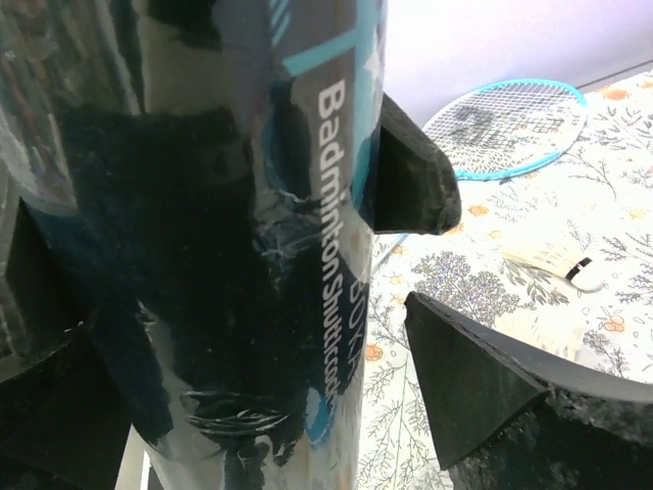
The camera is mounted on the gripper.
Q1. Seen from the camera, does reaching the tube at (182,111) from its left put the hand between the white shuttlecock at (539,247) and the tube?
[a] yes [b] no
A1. b

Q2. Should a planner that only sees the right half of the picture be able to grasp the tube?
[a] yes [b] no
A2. b

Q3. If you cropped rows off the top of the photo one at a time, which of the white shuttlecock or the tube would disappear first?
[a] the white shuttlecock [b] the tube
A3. b

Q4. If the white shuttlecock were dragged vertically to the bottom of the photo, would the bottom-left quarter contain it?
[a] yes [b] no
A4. b

